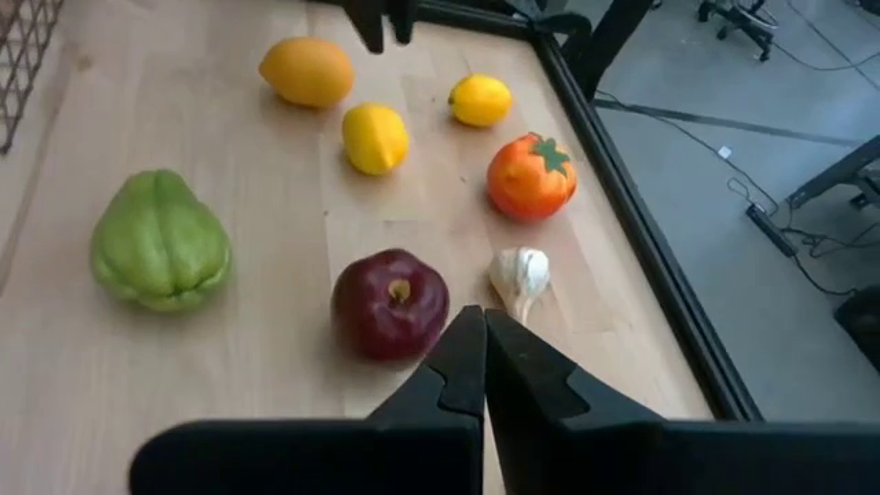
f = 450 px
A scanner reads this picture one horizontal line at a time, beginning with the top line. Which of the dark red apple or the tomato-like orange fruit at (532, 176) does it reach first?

The tomato-like orange fruit.

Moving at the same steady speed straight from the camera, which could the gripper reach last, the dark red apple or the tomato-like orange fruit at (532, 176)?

The tomato-like orange fruit.

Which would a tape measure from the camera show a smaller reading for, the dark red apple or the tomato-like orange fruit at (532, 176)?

The dark red apple.

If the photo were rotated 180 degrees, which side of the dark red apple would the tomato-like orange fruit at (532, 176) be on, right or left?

Left.

